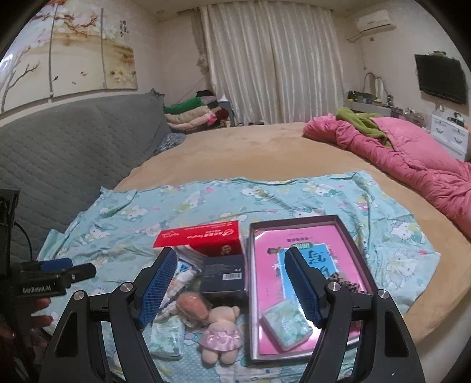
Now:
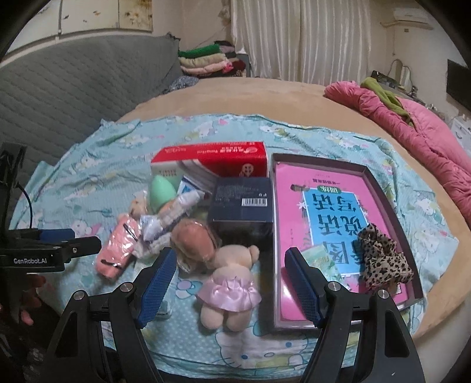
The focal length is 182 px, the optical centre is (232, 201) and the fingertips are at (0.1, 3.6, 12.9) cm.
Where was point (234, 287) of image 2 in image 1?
[222, 335]
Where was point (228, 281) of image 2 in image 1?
[218, 332]
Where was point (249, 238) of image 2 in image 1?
[232, 300]
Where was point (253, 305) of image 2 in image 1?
[237, 346]
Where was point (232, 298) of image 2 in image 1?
[221, 342]
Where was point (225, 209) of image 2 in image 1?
[211, 284]
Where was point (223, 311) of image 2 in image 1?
[217, 351]
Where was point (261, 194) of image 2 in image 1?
[237, 270]
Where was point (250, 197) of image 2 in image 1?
[228, 273]
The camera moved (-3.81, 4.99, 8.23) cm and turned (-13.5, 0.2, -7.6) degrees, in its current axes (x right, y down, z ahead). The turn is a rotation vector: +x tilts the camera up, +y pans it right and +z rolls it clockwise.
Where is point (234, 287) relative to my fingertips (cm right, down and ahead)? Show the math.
Match in image 1: (222, 335)
Lens distortion: too large to triangulate
Depth ≈ 16.5 cm
Right of the camera ≈ 0.2 cm
Down from the camera ≈ 8.4 cm
From the fingertips = (right, down, depth) - fingertips = (0.2, 8.4, 16.5) - (0.1, 3.6, 12.9) = (0.1, 4.8, 3.6) cm
Between the fingers? no
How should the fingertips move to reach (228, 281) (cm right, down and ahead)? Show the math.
Match in image 1: (218, 332)
Lens distortion: too large to triangulate
Depth ≈ 17.0 cm
Right of the camera ≈ -0.4 cm
Down from the camera ≈ 7.9 cm
From the fingertips = (right, down, depth) - fingertips = (-0.4, 7.9, 17.0) - (0.1, 3.6, 12.9) = (-0.5, 4.3, 4.1) cm
Between the fingers? no
